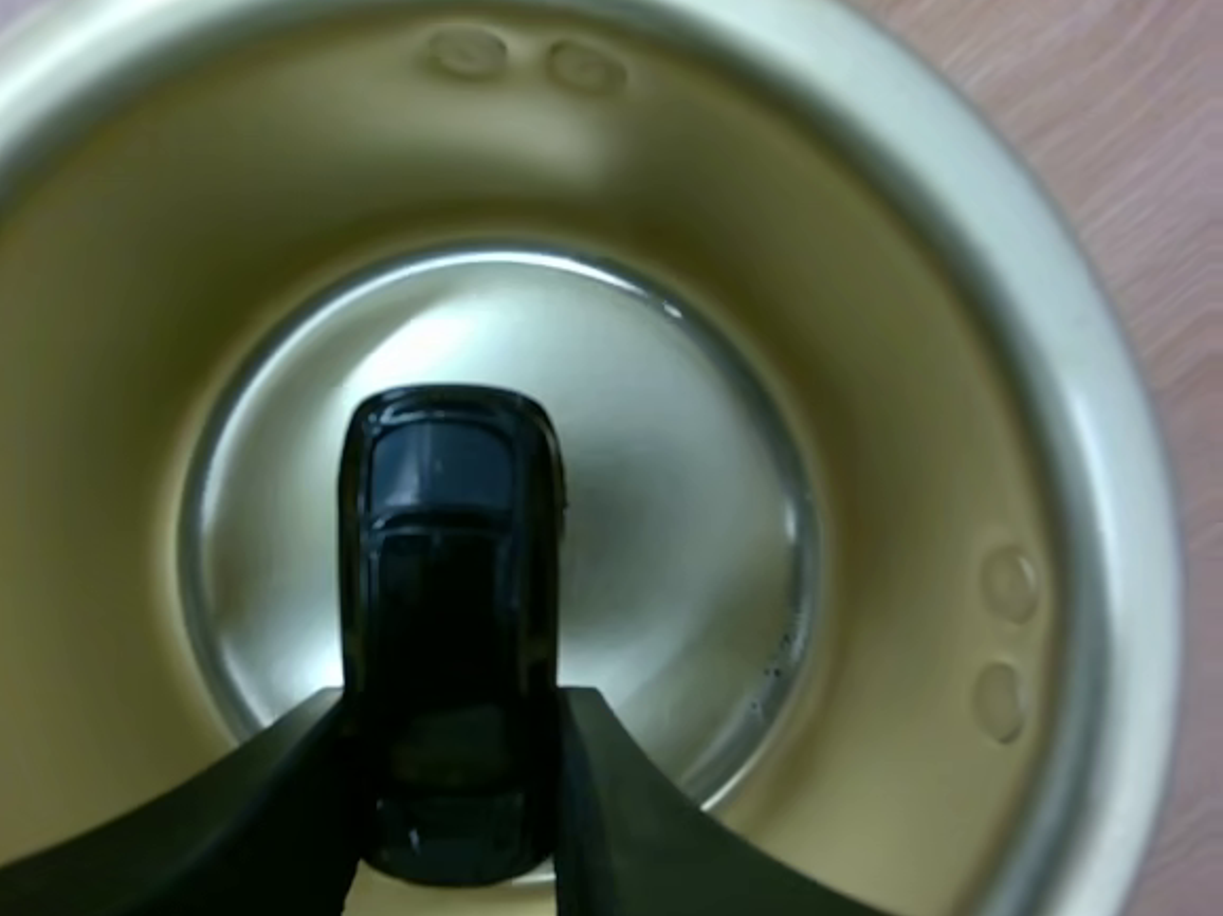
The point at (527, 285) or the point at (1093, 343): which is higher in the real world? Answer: The one that's higher is the point at (1093, 343).
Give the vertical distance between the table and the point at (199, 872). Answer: Relative to the table, the height of the point at (199, 872) is 93 millimetres.
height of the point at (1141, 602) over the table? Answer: Measured up from the table, the point at (1141, 602) is at 71 millimetres.
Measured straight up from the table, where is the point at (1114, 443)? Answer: The point at (1114, 443) is 71 millimetres above the table.
